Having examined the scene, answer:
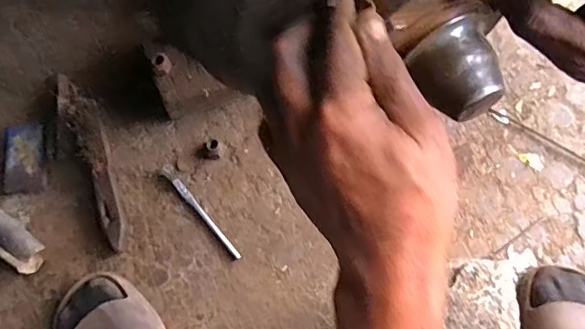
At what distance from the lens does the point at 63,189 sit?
0.71 metres

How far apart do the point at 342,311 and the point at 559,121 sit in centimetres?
59.6

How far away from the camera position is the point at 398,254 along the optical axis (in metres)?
0.24

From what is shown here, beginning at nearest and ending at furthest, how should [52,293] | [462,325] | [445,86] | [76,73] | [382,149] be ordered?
1. [382,149]
2. [445,86]
3. [462,325]
4. [52,293]
5. [76,73]

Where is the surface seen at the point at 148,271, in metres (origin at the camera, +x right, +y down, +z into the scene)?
(-0.191, 0.142, 0.680)

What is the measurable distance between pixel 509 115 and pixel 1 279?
73.2cm

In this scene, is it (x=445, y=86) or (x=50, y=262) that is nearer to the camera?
(x=445, y=86)

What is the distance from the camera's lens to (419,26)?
0.924ft

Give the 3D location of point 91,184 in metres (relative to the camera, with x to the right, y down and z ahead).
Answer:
(-0.274, 0.027, 0.703)

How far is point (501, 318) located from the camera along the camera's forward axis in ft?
1.81

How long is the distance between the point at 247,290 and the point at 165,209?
15.9cm

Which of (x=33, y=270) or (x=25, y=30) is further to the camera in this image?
(x=25, y=30)

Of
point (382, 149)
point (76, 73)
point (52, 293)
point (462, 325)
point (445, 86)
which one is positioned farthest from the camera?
point (76, 73)

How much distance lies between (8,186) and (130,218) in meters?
0.18

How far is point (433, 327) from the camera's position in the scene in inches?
9.57

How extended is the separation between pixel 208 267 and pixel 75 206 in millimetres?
203

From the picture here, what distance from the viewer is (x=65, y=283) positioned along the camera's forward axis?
0.68 m

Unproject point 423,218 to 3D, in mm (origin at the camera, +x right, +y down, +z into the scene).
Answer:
(61, 25, 236)

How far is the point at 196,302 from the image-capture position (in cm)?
66.8

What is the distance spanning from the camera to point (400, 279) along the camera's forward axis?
0.785ft

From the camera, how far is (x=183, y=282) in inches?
26.61

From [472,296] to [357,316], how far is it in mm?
361

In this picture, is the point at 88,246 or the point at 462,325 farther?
the point at 88,246
